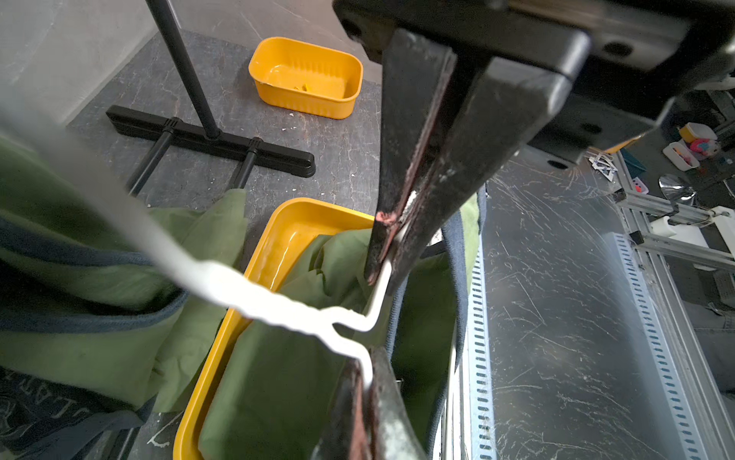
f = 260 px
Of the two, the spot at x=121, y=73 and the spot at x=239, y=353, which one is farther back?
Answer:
That's the spot at x=121, y=73.
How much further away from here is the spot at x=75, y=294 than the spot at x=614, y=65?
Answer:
Roughly 6.4 centimeters.
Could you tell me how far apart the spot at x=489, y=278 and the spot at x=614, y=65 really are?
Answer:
Estimated: 49.0 centimeters.
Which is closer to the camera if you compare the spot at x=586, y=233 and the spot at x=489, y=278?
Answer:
The spot at x=489, y=278 is nearer the lens.
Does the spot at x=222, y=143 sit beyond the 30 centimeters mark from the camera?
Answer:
yes
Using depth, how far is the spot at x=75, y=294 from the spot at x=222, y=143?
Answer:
I'd say 42.8 centimeters.
